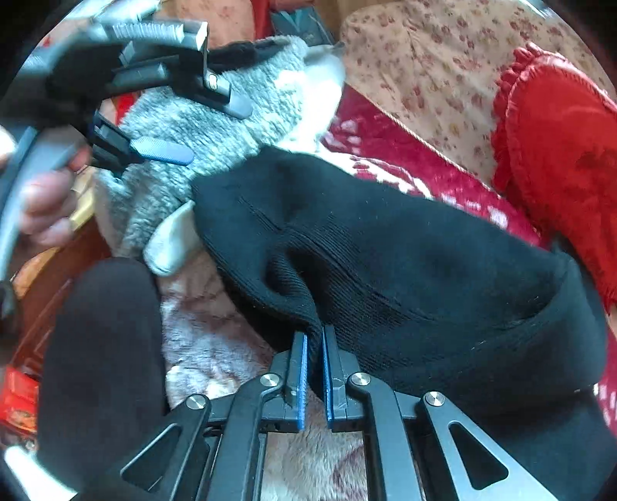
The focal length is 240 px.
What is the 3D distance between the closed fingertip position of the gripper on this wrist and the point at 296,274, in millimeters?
37

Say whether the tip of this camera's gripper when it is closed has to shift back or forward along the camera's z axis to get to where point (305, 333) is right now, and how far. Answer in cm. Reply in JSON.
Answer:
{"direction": "back", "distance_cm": 2.2}

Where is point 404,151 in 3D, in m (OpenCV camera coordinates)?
(0.133, -0.172, 0.285)

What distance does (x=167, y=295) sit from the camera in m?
0.188

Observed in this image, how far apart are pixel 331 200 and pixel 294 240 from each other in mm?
41

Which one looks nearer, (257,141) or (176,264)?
(176,264)

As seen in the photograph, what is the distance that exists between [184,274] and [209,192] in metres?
0.075

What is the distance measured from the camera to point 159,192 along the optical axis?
0.210m

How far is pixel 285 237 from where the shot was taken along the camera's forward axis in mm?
149

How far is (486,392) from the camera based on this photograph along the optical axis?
0.261 feet

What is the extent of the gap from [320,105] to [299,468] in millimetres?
400

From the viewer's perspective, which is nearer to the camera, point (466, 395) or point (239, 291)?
point (466, 395)

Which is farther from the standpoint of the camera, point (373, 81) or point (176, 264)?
point (373, 81)

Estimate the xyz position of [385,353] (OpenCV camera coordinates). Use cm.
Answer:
(3.5, 3.8, 10.3)

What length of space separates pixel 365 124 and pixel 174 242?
318mm

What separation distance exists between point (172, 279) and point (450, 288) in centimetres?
21.6

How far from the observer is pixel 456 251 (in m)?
0.119

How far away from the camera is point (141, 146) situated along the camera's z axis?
128mm

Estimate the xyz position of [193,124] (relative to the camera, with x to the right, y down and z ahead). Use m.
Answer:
(-0.134, -0.171, 0.209)

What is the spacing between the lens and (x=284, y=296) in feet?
0.400

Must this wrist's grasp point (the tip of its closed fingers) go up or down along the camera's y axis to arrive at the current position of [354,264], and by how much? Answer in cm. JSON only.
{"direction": "up", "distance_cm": 4.1}

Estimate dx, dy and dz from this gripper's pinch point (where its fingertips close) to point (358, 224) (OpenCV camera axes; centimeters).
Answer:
(2.8, -6.6, 1.0)

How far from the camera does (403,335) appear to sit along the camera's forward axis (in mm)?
106

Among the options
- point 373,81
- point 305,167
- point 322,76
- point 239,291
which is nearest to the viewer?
point 239,291

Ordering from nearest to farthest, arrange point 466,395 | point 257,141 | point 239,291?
point 466,395 → point 239,291 → point 257,141

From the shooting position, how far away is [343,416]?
2.40 inches

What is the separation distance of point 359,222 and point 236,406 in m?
0.119
